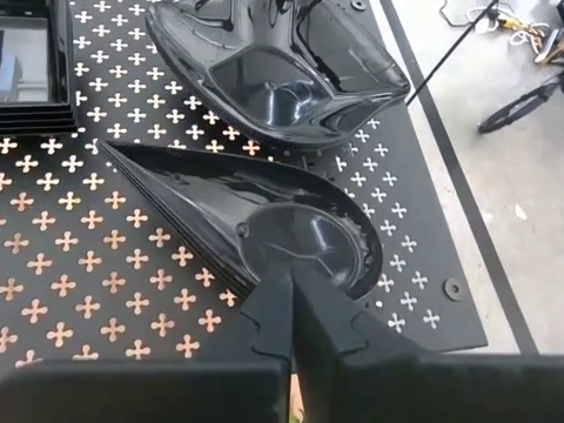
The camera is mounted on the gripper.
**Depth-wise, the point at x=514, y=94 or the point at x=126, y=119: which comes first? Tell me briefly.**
The point at x=126, y=119.

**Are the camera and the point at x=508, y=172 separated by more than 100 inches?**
No.

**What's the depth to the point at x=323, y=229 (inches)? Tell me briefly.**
The camera is 5.5 inches from the point at x=323, y=229.

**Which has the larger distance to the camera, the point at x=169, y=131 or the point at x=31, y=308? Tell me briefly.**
The point at x=169, y=131 is farther.

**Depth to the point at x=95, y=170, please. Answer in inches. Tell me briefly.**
About 5.6 inches.

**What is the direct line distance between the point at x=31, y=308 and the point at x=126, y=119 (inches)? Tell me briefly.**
About 3.2 inches, straight-line.

